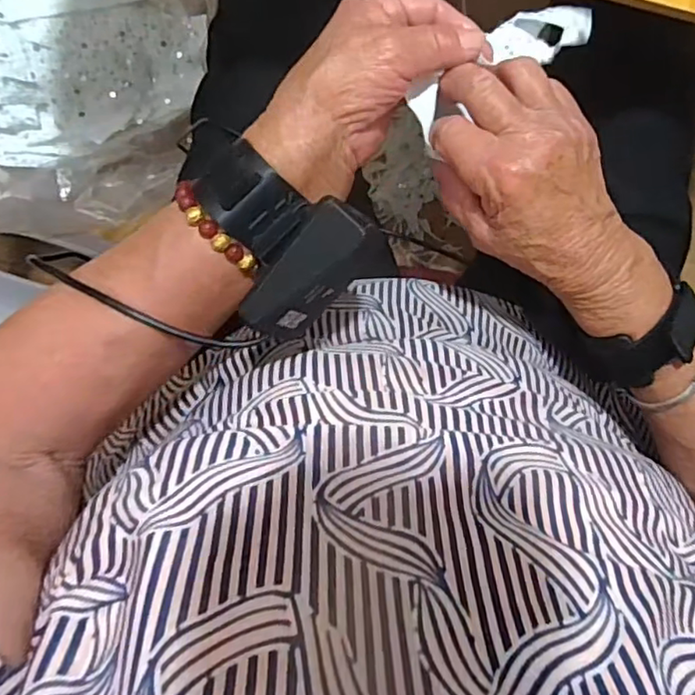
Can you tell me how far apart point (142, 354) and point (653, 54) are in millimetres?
387

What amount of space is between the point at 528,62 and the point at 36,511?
0.297m

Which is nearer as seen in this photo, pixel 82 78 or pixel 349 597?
pixel 349 597

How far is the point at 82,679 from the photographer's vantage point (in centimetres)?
20.2

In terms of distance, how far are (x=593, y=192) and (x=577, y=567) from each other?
0.172 meters

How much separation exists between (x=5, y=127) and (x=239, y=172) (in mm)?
522

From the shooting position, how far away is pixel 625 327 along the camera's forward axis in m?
0.296

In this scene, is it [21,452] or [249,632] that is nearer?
[249,632]

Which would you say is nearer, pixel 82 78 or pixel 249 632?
pixel 249 632

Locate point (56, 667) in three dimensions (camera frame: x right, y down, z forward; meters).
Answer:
(-0.074, 0.082, 0.203)

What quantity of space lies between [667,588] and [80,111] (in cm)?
66.3

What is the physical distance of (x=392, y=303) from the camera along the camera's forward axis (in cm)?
37.7

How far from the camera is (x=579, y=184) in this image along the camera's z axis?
0.274 m

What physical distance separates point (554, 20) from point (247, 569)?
0.310 metres

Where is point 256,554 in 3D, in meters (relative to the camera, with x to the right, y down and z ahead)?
(-0.025, 0.062, 0.218)

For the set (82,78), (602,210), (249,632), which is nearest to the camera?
(249,632)

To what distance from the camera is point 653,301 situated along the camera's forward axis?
0.294 metres

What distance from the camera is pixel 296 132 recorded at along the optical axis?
10.75 inches

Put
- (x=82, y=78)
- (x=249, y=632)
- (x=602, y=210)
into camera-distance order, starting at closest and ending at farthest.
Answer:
(x=249, y=632) < (x=602, y=210) < (x=82, y=78)

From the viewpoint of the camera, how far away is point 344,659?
189 millimetres

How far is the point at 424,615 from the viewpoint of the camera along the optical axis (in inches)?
8.13

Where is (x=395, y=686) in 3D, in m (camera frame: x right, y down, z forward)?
(0.017, 0.088, 0.186)

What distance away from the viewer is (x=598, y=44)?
392mm
